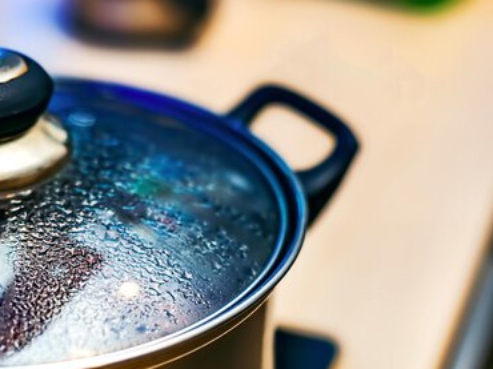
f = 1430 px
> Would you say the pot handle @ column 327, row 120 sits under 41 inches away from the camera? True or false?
True
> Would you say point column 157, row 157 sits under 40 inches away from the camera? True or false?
True
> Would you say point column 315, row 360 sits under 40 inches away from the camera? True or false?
True
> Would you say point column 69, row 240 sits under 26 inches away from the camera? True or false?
True
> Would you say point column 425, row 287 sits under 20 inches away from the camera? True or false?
False
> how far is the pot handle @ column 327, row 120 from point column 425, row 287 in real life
4.6 inches
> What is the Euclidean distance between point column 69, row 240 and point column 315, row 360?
6.3 inches
